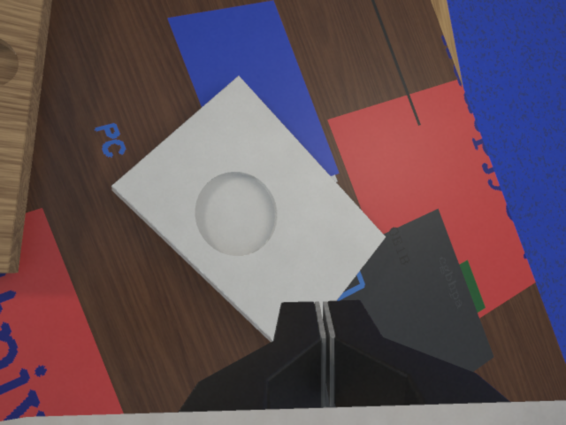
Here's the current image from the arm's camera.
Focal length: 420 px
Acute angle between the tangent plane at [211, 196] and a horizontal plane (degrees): 0
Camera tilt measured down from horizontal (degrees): 68
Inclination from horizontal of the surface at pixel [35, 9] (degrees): 1
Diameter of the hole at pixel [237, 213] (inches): 1.8
